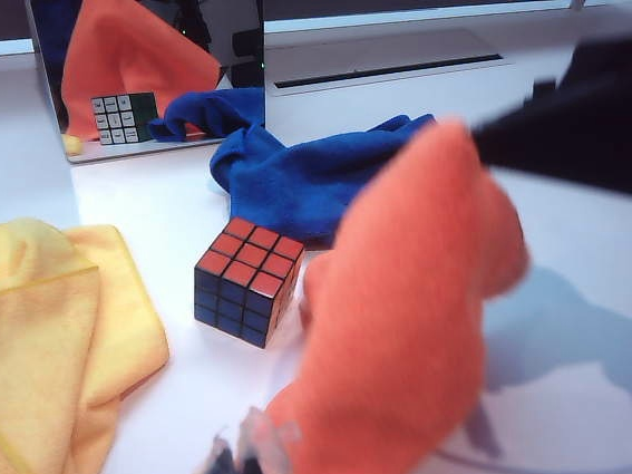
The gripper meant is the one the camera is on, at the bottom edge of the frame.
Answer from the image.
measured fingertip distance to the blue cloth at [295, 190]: 35.4 centimeters.
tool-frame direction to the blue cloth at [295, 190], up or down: Down.
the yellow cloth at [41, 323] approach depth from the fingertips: 19.5 centimeters.
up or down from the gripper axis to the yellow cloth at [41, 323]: Down.
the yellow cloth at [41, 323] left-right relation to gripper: Left.
